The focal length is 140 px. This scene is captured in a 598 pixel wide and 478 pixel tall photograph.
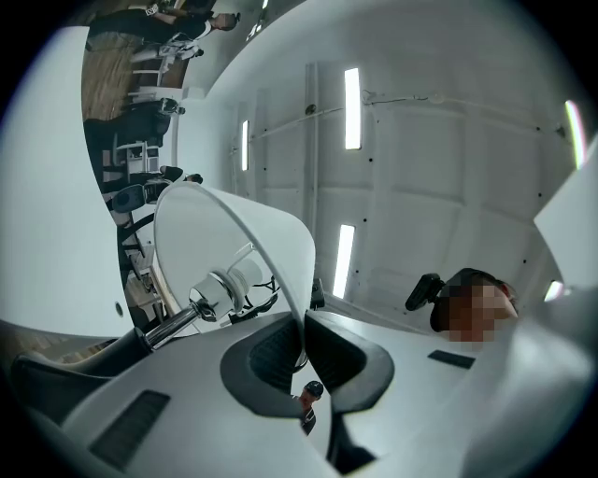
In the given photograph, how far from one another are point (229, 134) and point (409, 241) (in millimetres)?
5354

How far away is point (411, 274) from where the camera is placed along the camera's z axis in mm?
2125

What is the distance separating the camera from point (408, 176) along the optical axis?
1.80 metres

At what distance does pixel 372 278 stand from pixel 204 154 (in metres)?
5.22

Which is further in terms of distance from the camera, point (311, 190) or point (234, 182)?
point (234, 182)

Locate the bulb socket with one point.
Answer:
(222, 290)

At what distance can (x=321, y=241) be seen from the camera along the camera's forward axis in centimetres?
311.2

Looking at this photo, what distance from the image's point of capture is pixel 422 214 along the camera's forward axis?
71.88 inches

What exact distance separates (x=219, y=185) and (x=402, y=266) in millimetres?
4998

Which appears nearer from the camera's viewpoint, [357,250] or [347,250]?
[347,250]

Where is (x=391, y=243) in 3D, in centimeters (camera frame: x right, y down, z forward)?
(157.2, 5.1, 225.3)

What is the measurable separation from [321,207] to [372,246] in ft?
4.15

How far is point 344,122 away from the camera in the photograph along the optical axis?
2.10 metres

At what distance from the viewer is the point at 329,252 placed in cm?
306.3

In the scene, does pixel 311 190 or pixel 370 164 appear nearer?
pixel 370 164

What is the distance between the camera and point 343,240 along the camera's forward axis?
1918mm

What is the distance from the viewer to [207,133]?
2.99m

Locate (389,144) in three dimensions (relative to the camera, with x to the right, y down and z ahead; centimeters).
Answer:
(141.8, -156.3, 182.0)
